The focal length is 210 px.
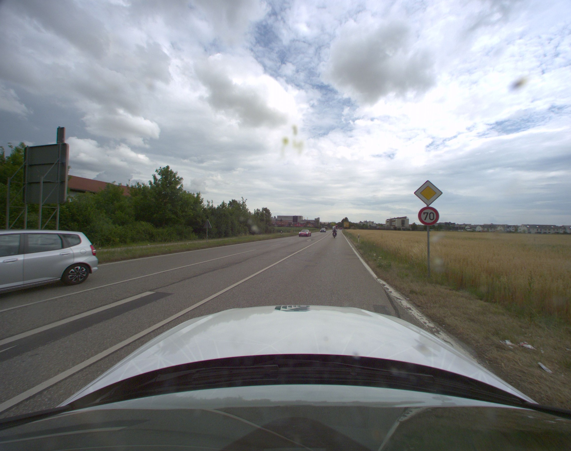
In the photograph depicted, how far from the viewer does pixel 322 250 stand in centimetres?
1428

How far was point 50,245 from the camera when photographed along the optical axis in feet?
18.1

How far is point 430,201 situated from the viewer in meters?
6.67

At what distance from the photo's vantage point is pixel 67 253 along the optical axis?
5.55 meters

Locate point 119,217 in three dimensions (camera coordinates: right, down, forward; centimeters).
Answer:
(-1496, -61, 1879)

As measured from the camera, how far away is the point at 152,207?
899 inches

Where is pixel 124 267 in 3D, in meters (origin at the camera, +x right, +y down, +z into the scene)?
(-6.21, 1.60, 8.05)

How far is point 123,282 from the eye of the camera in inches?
232

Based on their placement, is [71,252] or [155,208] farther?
[155,208]

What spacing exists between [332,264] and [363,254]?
359 centimetres

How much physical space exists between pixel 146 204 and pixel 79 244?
18.0m

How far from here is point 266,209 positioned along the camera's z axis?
56651 mm

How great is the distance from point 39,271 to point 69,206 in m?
13.5

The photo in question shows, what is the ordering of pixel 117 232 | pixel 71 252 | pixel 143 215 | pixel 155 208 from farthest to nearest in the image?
pixel 143 215
pixel 155 208
pixel 117 232
pixel 71 252

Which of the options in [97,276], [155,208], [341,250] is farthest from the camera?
[155,208]

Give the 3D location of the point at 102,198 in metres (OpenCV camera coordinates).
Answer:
(-17.32, -2.38, 19.76)

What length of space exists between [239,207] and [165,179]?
17.1m

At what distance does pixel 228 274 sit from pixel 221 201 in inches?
1269

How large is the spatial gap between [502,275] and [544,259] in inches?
130

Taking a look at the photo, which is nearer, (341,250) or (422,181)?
(422,181)

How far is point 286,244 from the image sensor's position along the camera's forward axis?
1909 centimetres

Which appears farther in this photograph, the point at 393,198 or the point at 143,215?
the point at 143,215

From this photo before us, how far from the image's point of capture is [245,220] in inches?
1649
